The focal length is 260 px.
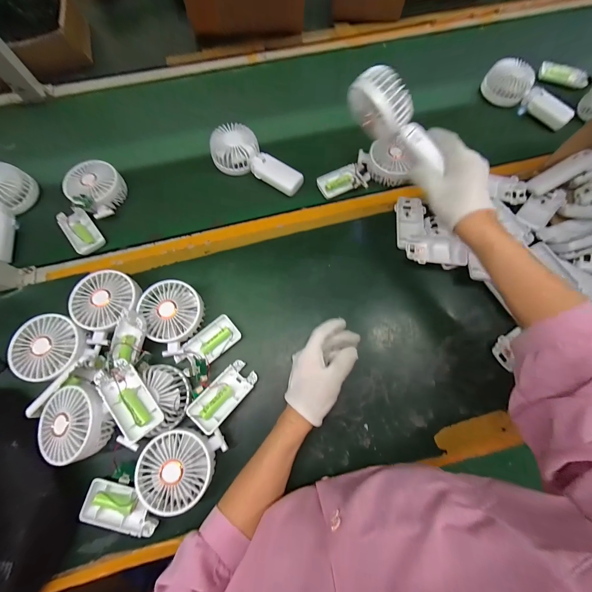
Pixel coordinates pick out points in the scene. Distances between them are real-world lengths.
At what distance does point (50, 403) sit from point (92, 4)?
0.939m

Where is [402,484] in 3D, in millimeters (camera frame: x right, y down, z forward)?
(114, 202, 279)

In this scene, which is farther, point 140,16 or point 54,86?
point 140,16

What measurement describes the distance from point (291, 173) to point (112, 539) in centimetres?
58.5

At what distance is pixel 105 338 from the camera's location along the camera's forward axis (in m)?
0.367

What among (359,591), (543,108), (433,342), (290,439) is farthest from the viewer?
(543,108)

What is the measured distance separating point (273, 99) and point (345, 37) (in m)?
0.258

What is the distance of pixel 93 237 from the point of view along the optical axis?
44.3 centimetres

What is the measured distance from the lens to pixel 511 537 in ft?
0.637

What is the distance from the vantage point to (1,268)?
400 mm

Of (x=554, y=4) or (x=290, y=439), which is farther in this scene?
(x=554, y=4)

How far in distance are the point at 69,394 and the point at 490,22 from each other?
112.2cm

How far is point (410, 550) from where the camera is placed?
0.702 ft

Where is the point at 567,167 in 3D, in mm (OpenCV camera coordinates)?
(451, -214, 433)

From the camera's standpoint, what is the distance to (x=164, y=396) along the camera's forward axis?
0.337 meters

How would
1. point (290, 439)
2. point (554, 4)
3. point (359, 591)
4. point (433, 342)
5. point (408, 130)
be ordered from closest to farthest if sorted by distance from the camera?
point (359, 591) → point (290, 439) → point (408, 130) → point (433, 342) → point (554, 4)

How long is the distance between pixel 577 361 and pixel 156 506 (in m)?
0.475

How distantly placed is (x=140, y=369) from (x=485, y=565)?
0.383 m

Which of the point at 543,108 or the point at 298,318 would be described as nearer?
the point at 298,318

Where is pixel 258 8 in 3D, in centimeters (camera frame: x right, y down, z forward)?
(-8.4, -64.3, 58.2)

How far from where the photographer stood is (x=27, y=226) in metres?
0.460

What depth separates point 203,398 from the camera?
0.350 m

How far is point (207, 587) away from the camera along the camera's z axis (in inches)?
9.64
